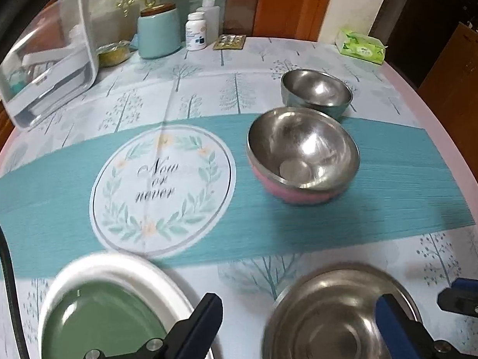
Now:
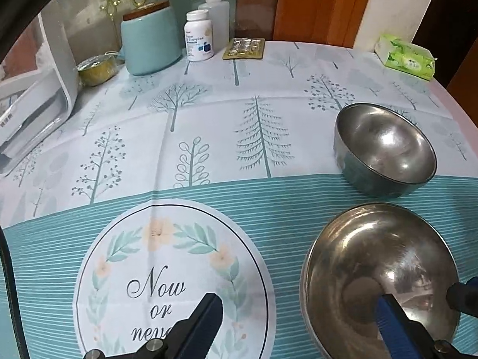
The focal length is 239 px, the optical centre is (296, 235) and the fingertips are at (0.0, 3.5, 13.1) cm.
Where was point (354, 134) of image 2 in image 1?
[295, 85]
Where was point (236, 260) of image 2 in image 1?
[213, 152]
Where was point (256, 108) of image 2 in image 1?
[234, 79]
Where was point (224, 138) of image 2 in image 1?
[211, 94]
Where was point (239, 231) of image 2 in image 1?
[217, 138]
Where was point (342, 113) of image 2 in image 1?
[287, 73]
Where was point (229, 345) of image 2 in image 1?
[201, 198]
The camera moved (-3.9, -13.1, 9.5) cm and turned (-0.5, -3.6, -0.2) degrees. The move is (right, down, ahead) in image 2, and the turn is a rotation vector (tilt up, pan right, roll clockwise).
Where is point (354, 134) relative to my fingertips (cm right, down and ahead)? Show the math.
In image 1: (295, 85)
Lens distortion: too large to triangulate
Depth by eye: about 22.0 cm
Right of the camera: about 5.8 cm
Down from the camera: about -10.1 cm
From the fingertips = (right, down, depth) - fingertips = (5.8, -10.1, 22.0) - (0.0, 3.5, 13.1) = (5.8, -13.6, 8.9) cm
Between the fingers? no
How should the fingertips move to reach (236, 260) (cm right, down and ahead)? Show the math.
In image 1: (213, 152)
Lens distortion: too large to triangulate
Depth by eye: about 19.5 cm
Right of the camera = (x - centre x) * depth / focal length = (236 - 296) * 19.5 / 239 = -4.9 cm
Down from the camera = (y - centre y) * depth / focal length = (260 - 235) * 19.5 / 239 = 2.0 cm
From the fingertips = (right, down, depth) - fingertips = (-4.9, 2.0, 19.5) - (0.0, 3.5, 13.1) = (-4.9, -1.5, 6.4) cm
Between the fingers? no
